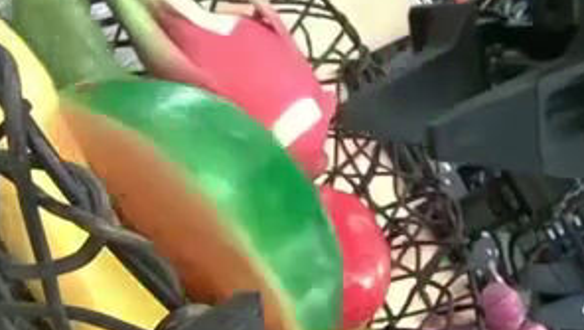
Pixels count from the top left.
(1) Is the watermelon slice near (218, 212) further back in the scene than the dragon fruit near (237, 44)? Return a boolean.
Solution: False
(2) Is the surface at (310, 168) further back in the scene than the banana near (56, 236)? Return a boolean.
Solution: True
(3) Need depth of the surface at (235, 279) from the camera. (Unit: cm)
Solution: 20.4 centimeters.
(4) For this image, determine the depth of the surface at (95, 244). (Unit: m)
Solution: 0.132 meters.
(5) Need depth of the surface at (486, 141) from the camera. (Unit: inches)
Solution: 7.2 inches.
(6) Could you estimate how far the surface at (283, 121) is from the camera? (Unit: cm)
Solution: 30.2 centimeters.
